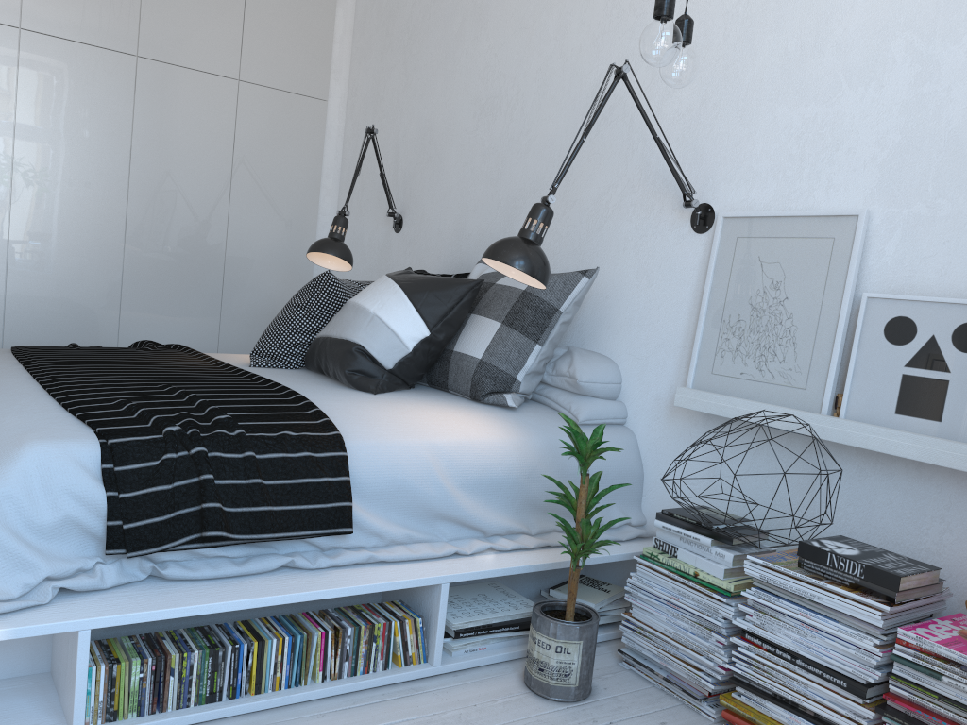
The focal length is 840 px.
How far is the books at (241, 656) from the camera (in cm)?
190.0
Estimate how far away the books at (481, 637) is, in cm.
234.3
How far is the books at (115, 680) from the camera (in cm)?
175.0
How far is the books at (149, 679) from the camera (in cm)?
178.9
